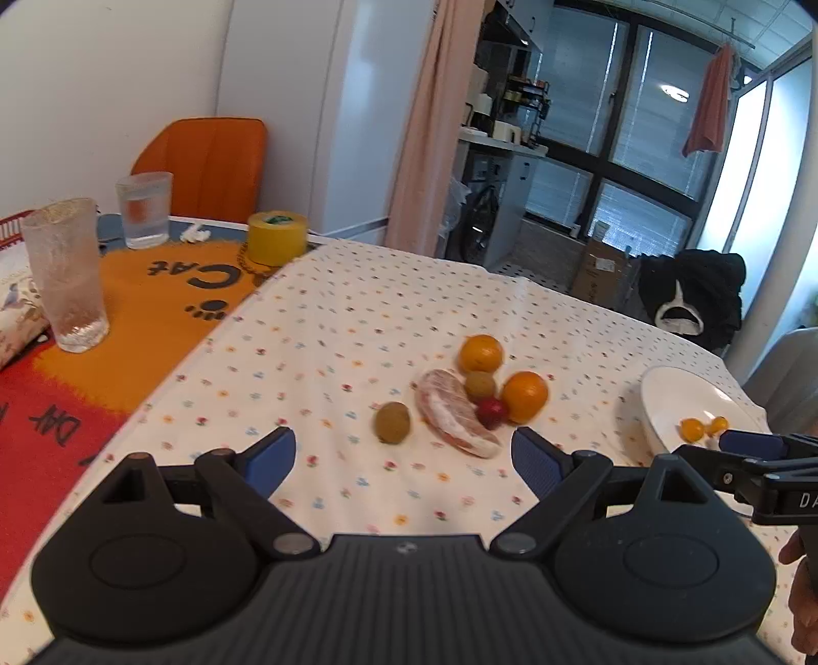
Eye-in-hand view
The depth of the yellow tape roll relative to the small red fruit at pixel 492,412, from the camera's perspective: farther.
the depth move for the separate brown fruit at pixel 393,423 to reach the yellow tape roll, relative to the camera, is farther
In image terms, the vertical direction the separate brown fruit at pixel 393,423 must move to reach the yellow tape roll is up.
